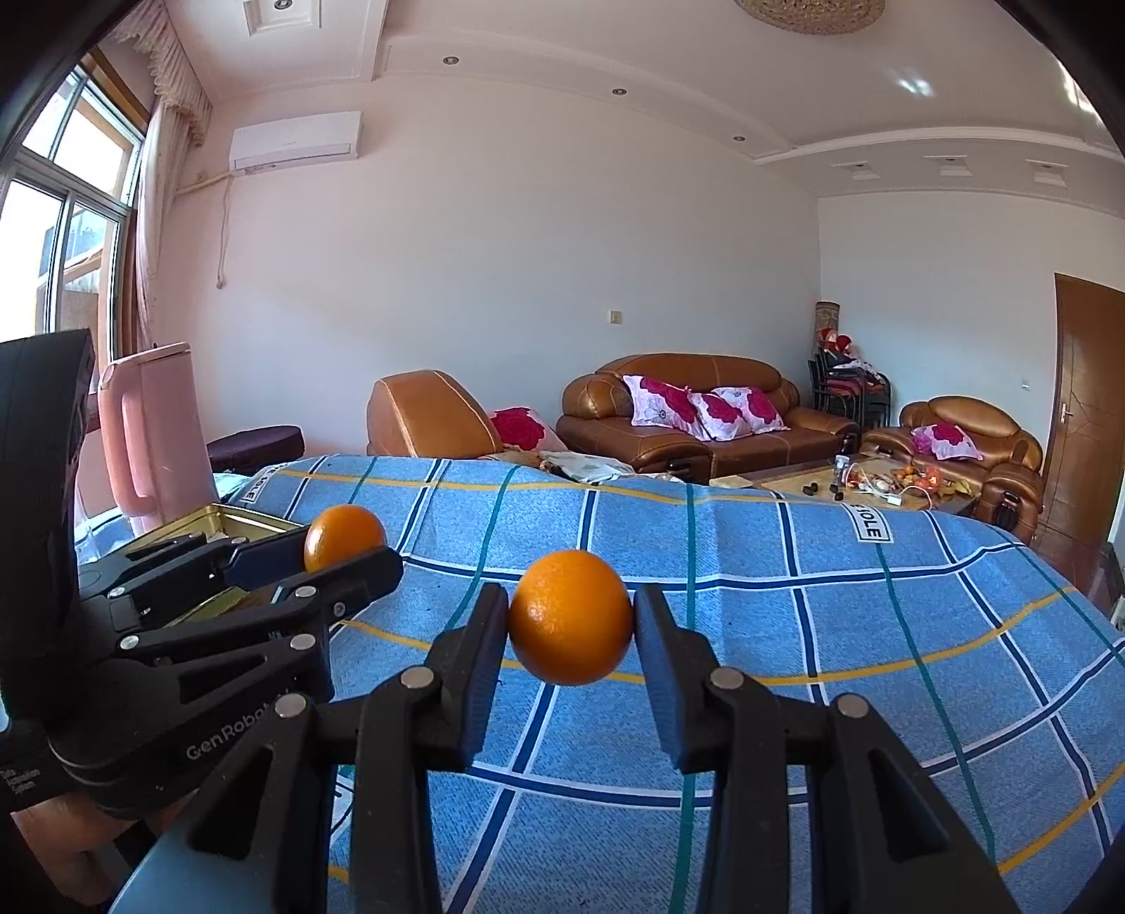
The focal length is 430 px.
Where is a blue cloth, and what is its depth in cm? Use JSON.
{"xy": [853, 620], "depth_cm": 23.2}
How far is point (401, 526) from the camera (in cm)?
36.0
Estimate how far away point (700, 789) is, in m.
0.152
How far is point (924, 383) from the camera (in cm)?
278.0
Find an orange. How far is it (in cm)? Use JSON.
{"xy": [571, 614], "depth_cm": 10.9}
